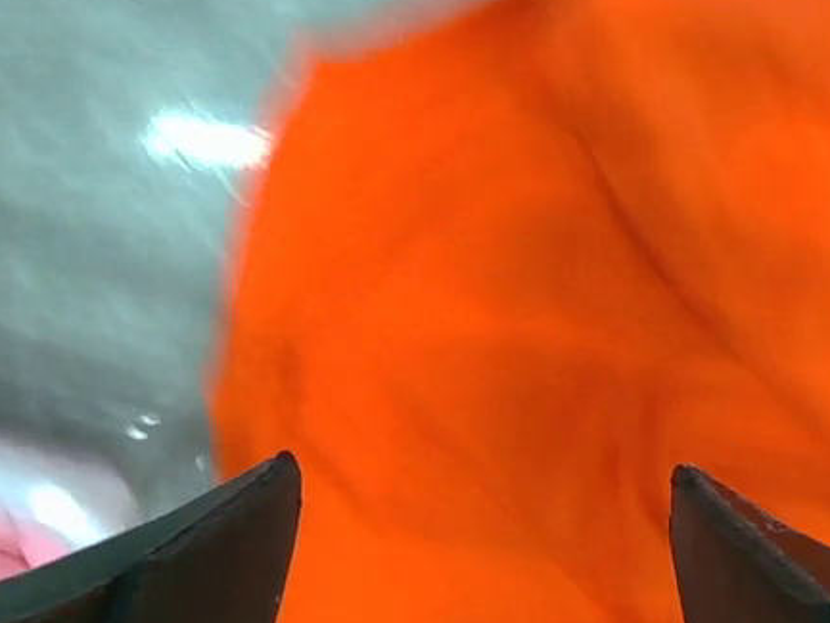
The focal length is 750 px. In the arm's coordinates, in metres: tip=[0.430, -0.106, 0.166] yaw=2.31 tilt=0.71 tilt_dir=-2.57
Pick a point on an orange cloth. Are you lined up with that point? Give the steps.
Orange cloth: pixel (786, 236)
Going straight down, the gripper lands at: (447, 366)
Error right in the image ≈ 0.134 m
Error up in the image ≈ 0.051 m
Image right, in the arm's axes = (cos(yaw), sin(yaw)) = (cos(2.31), sin(2.31)) = (-0.674, 0.739)
Image up, in the arm's axes = (-sin(yaw), cos(yaw)) = (-0.739, -0.674)
Move = error right × image right + error up × image up = 0.134 × (-0.674, 0.739) + 0.051 × (-0.739, -0.674) = (-0.128, 0.065) m
Goal = tip + move = (0.430, -0.106) + (-0.128, 0.065) = (0.302, -0.041) m
Distance to move = √((-0.128)² + 0.065²) = 0.144 m
Lined up (within 0.02 m)? 0.144 ≥ 0.02, so no
